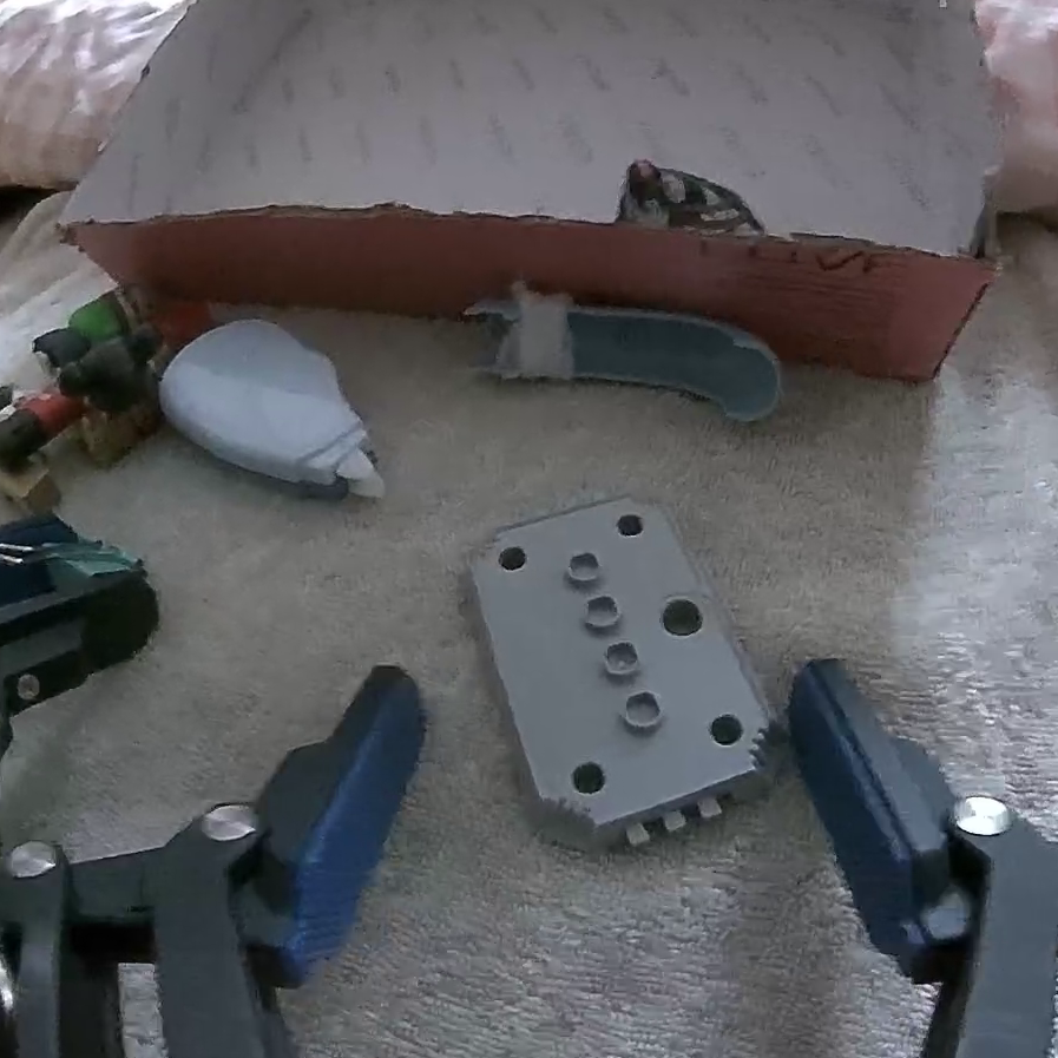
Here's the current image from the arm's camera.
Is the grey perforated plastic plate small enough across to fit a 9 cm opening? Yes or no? Yes
